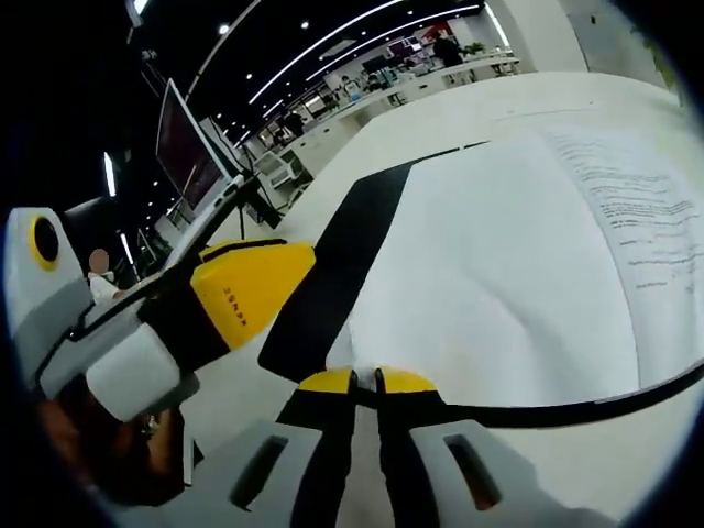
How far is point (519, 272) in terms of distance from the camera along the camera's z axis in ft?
0.383

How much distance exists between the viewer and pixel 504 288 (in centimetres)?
11.8

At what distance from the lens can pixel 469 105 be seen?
1.329ft

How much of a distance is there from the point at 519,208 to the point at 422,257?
8.9 cm

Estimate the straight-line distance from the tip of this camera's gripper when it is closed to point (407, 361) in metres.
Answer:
0.025

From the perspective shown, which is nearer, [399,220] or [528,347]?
[528,347]

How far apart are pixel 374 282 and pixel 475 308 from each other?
0.288 ft

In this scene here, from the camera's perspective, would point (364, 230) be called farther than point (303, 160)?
No

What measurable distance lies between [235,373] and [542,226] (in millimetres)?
316

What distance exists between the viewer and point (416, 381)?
0.096 m

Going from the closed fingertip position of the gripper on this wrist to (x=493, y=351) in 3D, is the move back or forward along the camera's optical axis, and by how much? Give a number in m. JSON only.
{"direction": "back", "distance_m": 0.025}

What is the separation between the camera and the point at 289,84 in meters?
4.109

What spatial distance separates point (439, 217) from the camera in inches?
7.73

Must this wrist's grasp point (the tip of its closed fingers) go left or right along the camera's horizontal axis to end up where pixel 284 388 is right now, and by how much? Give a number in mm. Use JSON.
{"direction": "left", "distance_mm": 67}

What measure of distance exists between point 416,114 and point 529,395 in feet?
2.279

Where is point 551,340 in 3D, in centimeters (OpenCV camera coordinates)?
(9.4, 3.4, 8.2)

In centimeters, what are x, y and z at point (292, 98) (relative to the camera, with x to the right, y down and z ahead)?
(-170.7, -423.8, 438.6)

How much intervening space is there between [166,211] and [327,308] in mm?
6182

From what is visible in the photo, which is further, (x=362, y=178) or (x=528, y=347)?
(x=362, y=178)

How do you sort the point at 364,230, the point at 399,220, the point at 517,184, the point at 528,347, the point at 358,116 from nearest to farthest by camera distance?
1. the point at 528,347
2. the point at 517,184
3. the point at 399,220
4. the point at 364,230
5. the point at 358,116

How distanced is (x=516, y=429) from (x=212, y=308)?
0.135m

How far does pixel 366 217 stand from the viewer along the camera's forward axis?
27.2 cm

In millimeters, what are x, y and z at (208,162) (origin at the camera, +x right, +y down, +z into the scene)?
(-257, -182, 297)

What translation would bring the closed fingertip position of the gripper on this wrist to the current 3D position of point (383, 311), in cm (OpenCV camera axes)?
(1.2, -3.2, 3.7)

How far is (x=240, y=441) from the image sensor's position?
4.4 cm

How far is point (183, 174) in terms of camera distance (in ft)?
1.259

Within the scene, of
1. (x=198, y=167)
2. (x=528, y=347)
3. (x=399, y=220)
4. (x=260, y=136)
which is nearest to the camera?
(x=528, y=347)
